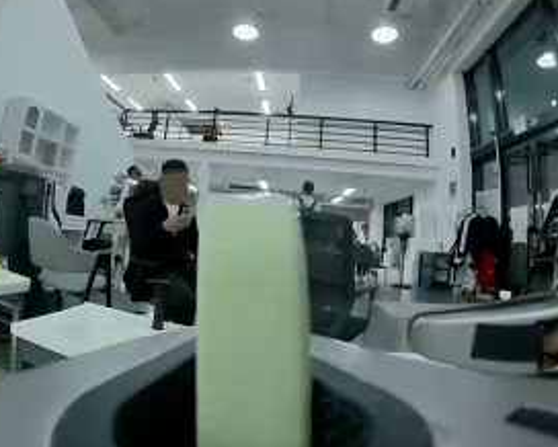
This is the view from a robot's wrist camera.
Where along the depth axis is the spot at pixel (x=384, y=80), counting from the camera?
6.93 metres
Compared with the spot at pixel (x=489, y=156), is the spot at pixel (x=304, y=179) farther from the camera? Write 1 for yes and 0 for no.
1
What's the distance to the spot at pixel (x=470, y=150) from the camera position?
5.69 metres
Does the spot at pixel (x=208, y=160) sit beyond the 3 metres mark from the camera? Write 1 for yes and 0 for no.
1
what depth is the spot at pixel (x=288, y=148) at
6.70 metres
